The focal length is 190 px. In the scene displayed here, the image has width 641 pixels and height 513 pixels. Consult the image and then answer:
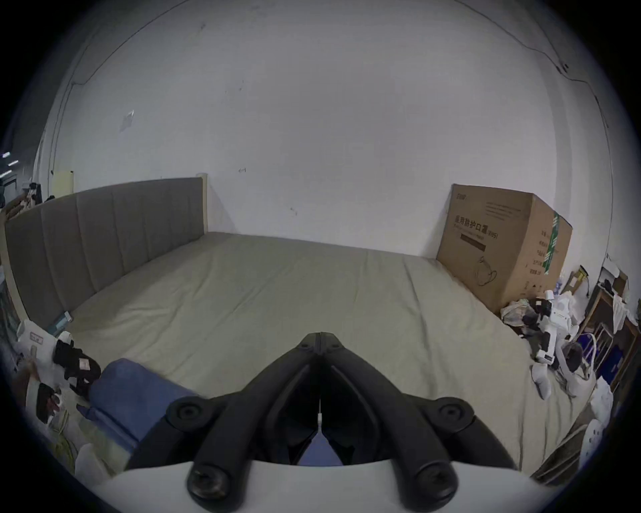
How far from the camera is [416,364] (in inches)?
13.36

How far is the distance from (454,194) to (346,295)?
0.933m

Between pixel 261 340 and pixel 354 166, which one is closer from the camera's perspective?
pixel 261 340

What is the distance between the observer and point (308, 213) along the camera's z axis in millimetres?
1046

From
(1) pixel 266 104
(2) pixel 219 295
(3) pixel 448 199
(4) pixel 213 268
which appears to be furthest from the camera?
(3) pixel 448 199

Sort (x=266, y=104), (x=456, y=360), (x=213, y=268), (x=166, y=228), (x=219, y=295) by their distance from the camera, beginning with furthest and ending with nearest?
(x=266, y=104)
(x=166, y=228)
(x=213, y=268)
(x=219, y=295)
(x=456, y=360)

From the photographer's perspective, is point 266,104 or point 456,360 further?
point 266,104

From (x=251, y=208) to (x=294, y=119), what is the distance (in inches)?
22.51

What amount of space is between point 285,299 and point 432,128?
1.179 metres

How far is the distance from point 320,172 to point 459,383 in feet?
3.439

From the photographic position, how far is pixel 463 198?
0.826 meters

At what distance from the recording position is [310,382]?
7.8 centimetres

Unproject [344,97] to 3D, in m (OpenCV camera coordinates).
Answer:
(0.130, -0.877, 0.795)

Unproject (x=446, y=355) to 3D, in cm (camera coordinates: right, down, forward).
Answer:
(30.8, 24.0, 35.7)

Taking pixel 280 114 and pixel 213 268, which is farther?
pixel 280 114

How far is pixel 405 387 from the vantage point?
285 millimetres

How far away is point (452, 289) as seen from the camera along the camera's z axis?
0.696 m

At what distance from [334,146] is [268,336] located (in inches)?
37.28

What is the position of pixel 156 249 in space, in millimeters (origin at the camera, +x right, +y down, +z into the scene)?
(-755, -35, 657)

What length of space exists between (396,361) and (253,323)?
1.115 ft

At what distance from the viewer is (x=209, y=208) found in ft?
3.496

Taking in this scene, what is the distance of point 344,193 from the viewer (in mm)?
995

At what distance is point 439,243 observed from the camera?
3.450ft
